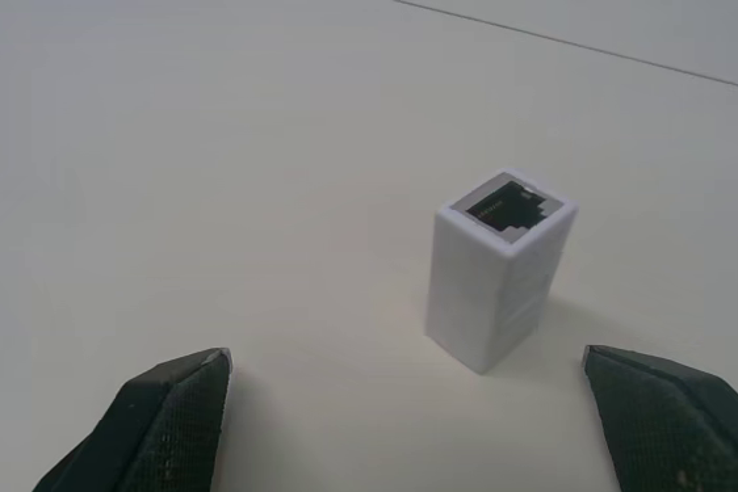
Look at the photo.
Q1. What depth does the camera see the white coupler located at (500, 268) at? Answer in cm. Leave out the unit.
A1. 8.7

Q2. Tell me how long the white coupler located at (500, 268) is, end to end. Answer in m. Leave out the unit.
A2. 0.038

